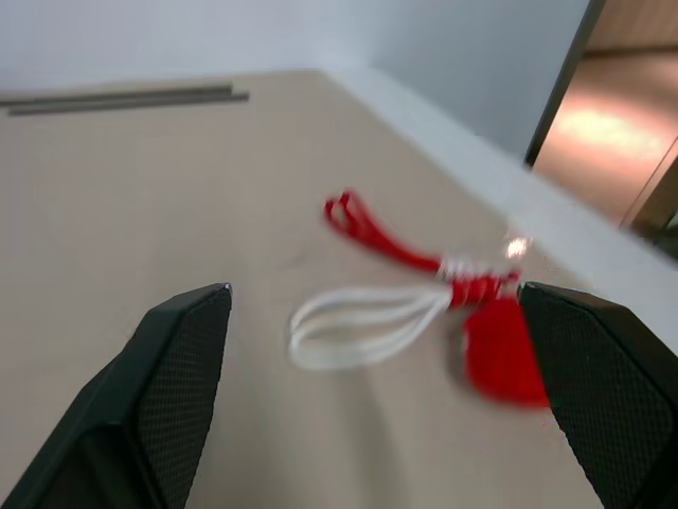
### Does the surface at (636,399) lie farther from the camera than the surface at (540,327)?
no

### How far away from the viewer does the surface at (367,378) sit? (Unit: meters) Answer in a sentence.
From the viewpoint of this photo, the surface at (367,378) is 0.204 m away.

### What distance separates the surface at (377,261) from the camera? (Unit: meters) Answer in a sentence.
Measured from the camera, the surface at (377,261) is 0.266 m away.

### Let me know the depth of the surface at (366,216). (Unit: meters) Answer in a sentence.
The distance between the lens and the surface at (366,216) is 0.284 m.

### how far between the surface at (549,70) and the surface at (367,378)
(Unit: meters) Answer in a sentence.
The Euclidean distance from the surface at (549,70) to the surface at (367,378) measures 0.855 m.

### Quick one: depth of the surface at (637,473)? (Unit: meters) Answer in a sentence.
The camera sees the surface at (637,473) at a depth of 0.063 m.

